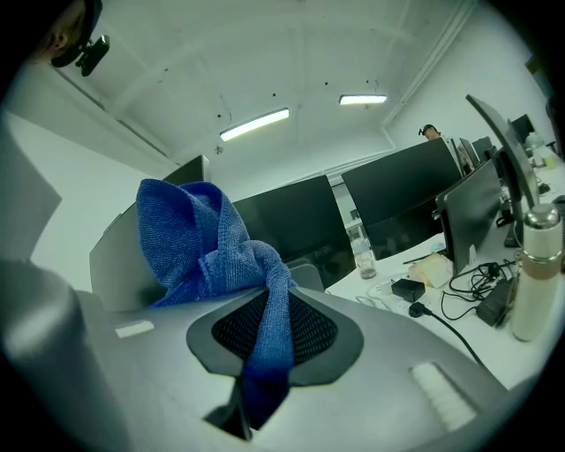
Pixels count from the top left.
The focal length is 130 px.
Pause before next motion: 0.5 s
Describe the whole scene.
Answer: A wide-angle view shows a white-walled room with desks holding several dark monitors, bottles, and tangled black cables. In the foreground, a blue cloth hangs over a gray device with a dark textured part. Bright rectangular lights shine on the white ceiling.
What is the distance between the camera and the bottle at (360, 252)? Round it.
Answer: 0.5 metres
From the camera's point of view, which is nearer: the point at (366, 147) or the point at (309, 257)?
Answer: The point at (309, 257)
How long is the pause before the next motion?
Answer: 0.5 s
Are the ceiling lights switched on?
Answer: Yes, they are lit.
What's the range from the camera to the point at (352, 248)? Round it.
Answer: 0.5 metres
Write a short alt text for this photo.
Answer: A blue cloth held at a gray gripper in front of office desks with monitors.
